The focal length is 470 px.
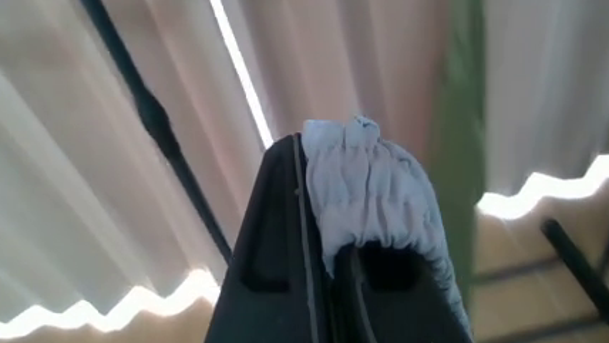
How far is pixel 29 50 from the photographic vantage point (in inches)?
25.30

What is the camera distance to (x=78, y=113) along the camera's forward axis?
728 millimetres

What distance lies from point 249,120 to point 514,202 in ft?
2.295

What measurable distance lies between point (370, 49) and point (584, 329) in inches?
29.18

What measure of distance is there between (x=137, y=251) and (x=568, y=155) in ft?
3.193

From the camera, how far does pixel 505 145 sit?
97.2 centimetres

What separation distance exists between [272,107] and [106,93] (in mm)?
273

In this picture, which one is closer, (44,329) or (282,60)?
(282,60)

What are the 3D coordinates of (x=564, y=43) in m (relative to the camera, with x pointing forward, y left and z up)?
(0.816, -0.452, 0.223)

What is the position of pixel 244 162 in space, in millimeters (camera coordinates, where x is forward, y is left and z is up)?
(867, 114, 16)

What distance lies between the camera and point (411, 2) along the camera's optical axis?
2.283ft

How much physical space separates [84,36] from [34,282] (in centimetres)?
67.4

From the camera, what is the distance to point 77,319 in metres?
1.171

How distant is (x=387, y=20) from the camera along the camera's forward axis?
0.713m

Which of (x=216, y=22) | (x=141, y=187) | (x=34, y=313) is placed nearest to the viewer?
(x=216, y=22)

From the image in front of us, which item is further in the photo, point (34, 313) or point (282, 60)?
point (34, 313)

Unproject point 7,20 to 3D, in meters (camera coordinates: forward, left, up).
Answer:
(0.608, 0.412, 0.210)

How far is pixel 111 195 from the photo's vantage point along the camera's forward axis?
87.4 cm

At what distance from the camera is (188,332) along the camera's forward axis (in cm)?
111.6

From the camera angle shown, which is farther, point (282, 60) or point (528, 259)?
point (528, 259)

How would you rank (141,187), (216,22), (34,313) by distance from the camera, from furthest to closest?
(34,313), (141,187), (216,22)

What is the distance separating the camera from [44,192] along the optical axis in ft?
2.776

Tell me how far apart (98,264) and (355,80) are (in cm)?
70.9
